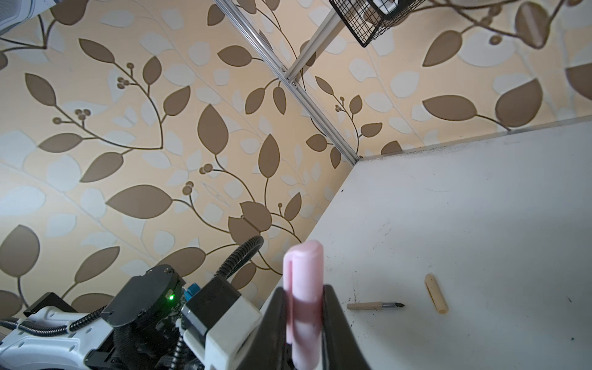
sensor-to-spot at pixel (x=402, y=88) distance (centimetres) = 55
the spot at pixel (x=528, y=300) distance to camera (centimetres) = 26
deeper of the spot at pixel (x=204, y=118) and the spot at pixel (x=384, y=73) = spot at pixel (x=204, y=118)
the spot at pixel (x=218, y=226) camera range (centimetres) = 70
